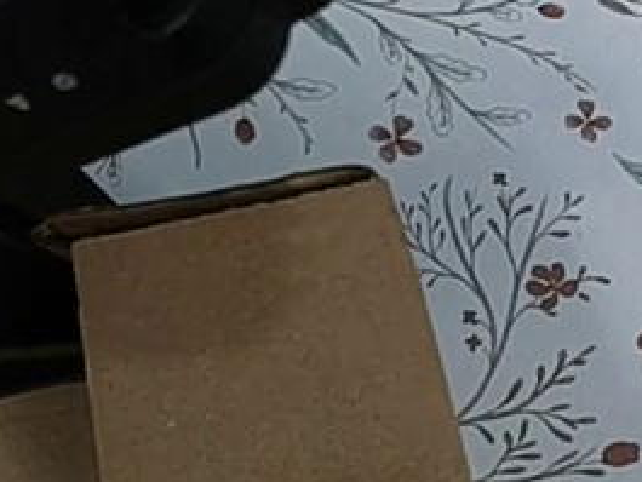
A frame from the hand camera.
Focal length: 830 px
Pixel x=352, y=308 is at a depth of 4.5 inches.
Between pixel x=635, y=354 and pixel x=296, y=316, the lens is nearest to pixel x=296, y=316.
Of pixel x=633, y=296 and pixel x=170, y=207, the more distant from the viewpoint is pixel x=633, y=296.
